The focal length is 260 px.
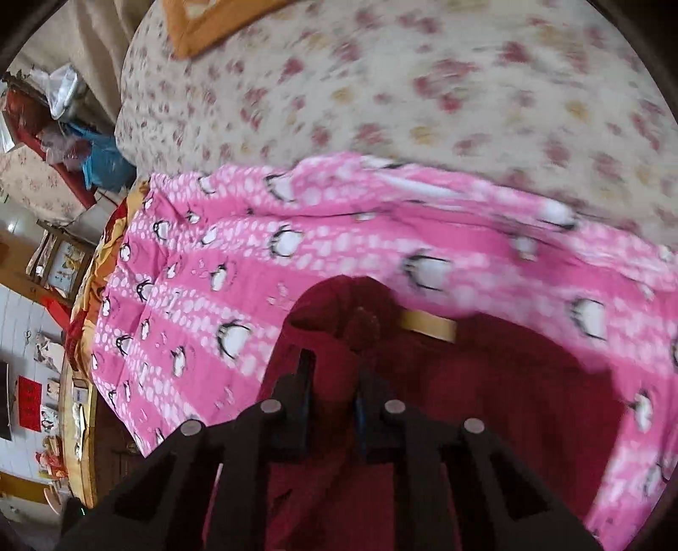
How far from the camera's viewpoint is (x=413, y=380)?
170 millimetres

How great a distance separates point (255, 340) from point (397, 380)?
176 mm

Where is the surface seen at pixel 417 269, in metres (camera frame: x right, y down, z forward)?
(0.090, -0.021, 0.252)

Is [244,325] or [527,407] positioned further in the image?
[244,325]

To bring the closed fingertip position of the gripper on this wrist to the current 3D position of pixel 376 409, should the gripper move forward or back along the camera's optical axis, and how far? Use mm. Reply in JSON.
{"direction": "back", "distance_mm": 50}

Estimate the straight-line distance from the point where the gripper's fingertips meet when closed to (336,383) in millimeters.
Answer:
37

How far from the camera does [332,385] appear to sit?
92 millimetres

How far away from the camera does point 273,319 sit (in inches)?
11.53

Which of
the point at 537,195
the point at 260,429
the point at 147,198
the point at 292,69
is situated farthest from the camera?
the point at 147,198

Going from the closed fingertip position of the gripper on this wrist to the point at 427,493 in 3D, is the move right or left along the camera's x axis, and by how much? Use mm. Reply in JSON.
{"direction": "right", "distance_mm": 23}

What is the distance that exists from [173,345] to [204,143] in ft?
1.188

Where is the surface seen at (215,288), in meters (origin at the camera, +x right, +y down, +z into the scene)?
(-0.165, -0.001, 0.358)

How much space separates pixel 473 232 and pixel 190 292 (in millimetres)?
407

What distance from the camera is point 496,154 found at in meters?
0.181

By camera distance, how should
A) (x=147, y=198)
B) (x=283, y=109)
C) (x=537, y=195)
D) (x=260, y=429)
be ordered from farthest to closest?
1. (x=147, y=198)
2. (x=283, y=109)
3. (x=537, y=195)
4. (x=260, y=429)

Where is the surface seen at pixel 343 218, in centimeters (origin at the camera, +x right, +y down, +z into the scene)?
(1.9, -8.6, 30.6)

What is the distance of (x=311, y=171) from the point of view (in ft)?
0.883

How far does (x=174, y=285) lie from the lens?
42.8 cm

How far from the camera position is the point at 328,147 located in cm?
27.1

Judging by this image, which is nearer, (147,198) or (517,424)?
(517,424)

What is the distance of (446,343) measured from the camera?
0.627 feet

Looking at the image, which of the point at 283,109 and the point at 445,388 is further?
the point at 283,109

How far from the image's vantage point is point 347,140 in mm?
256

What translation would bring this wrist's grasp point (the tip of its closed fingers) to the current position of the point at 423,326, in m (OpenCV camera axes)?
(0.080, -0.005, 0.081)

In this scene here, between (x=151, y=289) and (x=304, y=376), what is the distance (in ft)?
1.782

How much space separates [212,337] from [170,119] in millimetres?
480

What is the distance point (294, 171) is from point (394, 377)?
241 millimetres
